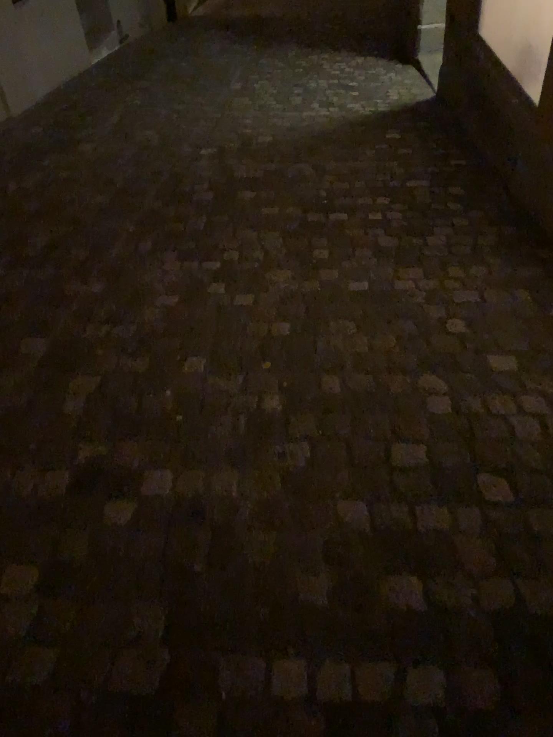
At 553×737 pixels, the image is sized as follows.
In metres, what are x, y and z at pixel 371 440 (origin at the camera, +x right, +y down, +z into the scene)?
(0.27, 0.22, 1.71)

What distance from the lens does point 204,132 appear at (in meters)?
4.17

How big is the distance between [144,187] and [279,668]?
2.77 m

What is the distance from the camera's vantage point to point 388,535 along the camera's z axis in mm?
1457

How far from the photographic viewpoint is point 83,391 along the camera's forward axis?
1.97 m

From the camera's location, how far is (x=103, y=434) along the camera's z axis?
180 cm

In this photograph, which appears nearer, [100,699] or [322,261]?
[100,699]

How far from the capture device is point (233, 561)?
142 centimetres

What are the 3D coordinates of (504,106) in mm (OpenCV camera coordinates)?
(1139, -1266, 3055)

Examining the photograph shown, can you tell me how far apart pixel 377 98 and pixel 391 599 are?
4.32 metres

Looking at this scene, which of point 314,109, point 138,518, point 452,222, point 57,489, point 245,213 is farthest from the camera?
point 314,109

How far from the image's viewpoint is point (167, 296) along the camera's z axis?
2426 mm

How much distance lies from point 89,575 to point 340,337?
112 cm

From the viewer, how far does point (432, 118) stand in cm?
421

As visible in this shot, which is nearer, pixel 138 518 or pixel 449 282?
pixel 138 518

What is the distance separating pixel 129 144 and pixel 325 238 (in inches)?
75.8

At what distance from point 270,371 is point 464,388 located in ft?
1.97

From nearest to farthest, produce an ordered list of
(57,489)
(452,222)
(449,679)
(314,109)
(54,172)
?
(449,679), (57,489), (452,222), (54,172), (314,109)

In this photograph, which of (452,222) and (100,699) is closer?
(100,699)

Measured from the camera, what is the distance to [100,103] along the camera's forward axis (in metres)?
4.94

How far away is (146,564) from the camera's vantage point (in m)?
1.43

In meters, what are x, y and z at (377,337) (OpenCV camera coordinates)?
(0.35, -0.08, 2.11)

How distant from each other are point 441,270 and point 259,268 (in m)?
0.74
